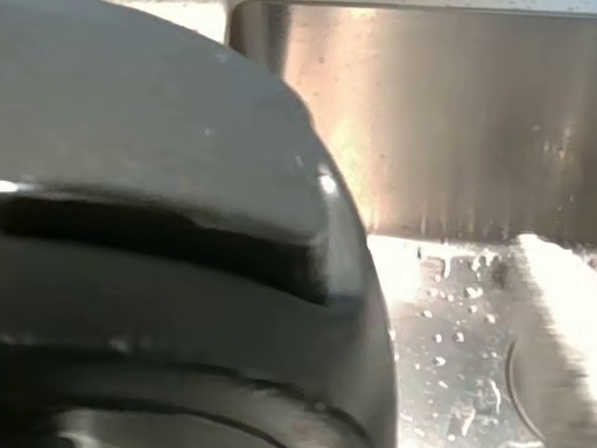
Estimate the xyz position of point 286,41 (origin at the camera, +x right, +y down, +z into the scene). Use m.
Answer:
(-0.008, -0.100, 0.430)

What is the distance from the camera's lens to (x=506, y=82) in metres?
0.45

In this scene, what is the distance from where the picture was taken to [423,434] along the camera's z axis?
1.641 feet

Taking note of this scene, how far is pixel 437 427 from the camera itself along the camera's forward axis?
0.50 meters

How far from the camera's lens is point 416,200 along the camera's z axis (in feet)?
1.79

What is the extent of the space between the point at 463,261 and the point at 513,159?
0.10 m

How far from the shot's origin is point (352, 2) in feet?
1.33

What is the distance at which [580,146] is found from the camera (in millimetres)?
492

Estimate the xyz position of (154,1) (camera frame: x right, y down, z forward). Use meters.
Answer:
(-0.075, -0.114, 0.401)

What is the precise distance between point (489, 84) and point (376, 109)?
2.64 inches

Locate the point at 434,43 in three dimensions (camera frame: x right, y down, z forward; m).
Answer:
(0.072, -0.096, 0.424)

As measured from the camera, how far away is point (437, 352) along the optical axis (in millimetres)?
533

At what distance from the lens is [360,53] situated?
434mm

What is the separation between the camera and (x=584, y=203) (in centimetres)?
53.8
